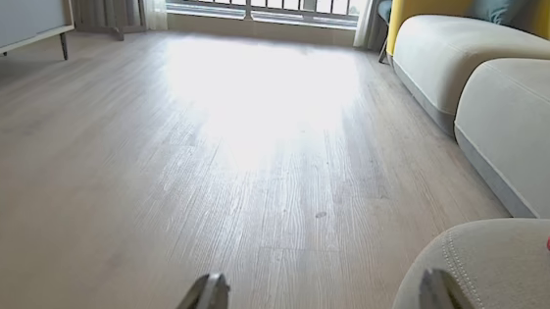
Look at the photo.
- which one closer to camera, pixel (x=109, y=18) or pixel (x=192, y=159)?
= pixel (x=192, y=159)
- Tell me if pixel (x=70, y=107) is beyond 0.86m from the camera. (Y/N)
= Y
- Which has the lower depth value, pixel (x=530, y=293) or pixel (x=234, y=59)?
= pixel (x=530, y=293)
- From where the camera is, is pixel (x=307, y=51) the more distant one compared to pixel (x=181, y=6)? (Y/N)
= N
